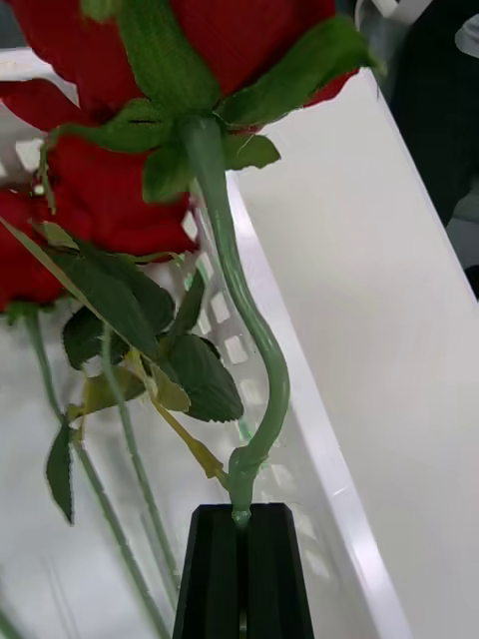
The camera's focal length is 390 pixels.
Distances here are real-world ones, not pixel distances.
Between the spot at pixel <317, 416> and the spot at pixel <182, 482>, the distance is 123 mm.
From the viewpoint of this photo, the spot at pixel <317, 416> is 184 mm away.
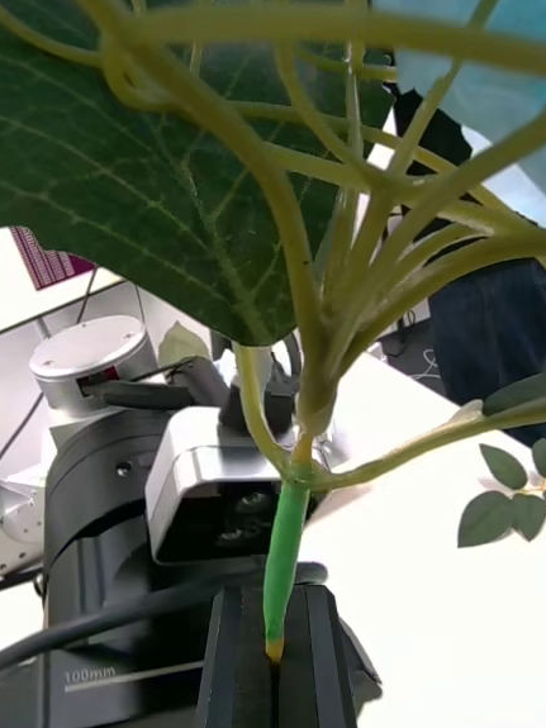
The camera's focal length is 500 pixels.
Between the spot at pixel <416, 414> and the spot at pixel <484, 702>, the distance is 384 mm.
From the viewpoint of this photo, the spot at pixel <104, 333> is 284 mm away.
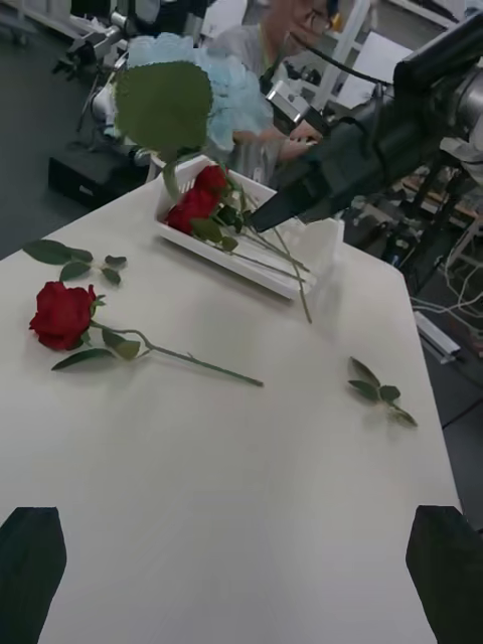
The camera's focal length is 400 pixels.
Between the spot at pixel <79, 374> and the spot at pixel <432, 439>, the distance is 524 mm.
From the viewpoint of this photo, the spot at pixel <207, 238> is 778 mm away.
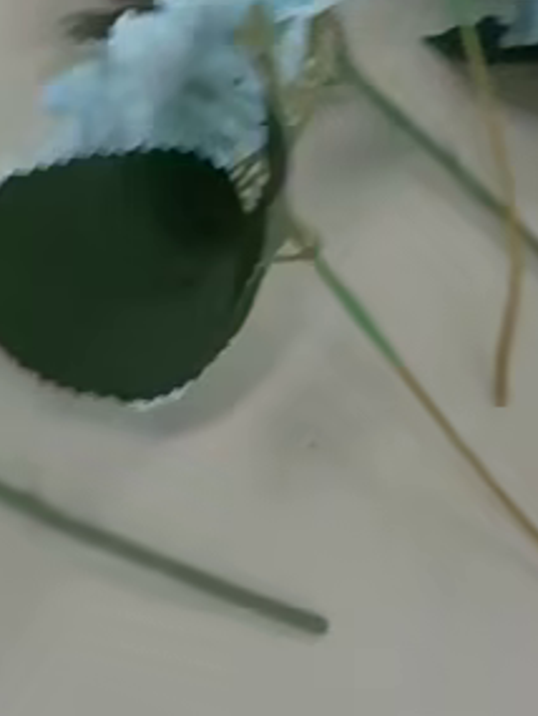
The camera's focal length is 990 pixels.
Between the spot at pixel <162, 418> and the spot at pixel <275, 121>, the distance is 122 mm.
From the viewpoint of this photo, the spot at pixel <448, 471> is 387 mm away.
